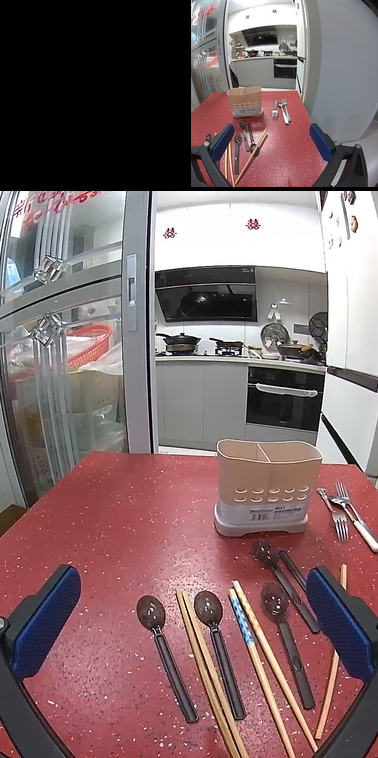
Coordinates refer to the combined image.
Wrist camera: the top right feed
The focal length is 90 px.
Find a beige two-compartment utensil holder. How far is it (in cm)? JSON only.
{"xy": [246, 103], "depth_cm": 38.9}
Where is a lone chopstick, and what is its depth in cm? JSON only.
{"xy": [252, 153], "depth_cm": 24.1}
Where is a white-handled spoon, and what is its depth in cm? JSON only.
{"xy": [283, 112], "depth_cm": 43.8}
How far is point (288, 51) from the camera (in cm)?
181.8
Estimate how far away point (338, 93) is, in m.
0.474
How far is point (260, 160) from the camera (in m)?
0.235
